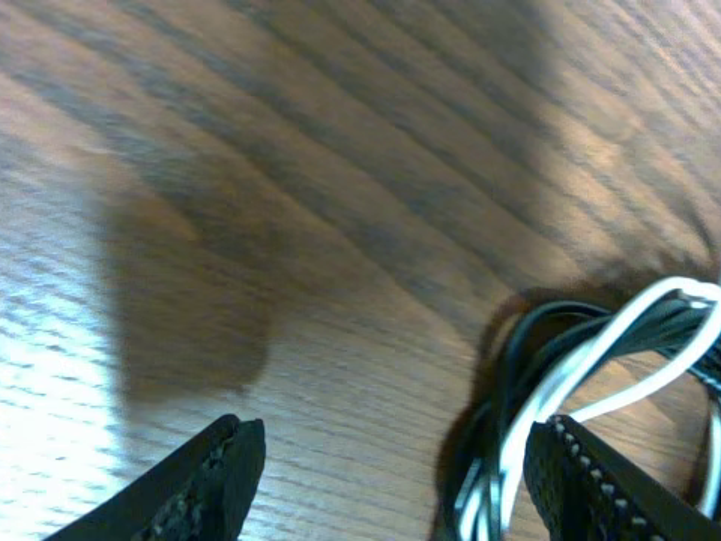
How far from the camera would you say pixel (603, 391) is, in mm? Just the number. 144
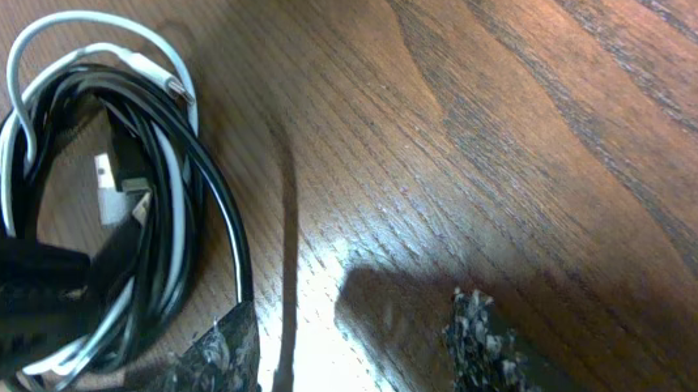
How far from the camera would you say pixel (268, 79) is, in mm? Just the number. 129
